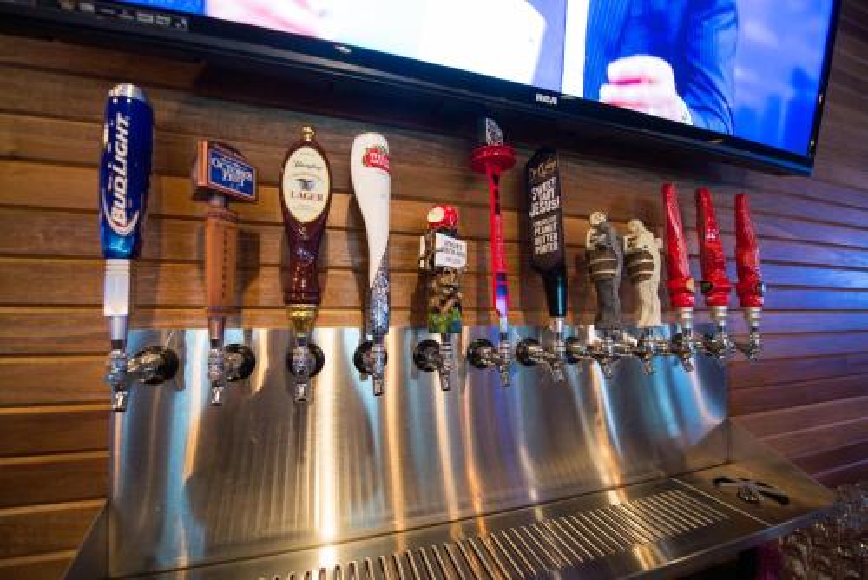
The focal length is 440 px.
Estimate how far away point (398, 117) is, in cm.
80.5
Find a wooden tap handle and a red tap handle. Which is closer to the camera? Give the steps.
Wooden tap handle: pixel (304, 217), depth ≈ 59.9 cm
Red tap handle: pixel (499, 252), depth ≈ 72.8 cm
Comparison: 59.9 < 72.8
Closer to the camera: wooden tap handle
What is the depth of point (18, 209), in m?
0.613
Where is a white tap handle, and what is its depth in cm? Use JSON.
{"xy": [374, 219], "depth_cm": 64.5}
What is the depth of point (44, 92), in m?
0.632
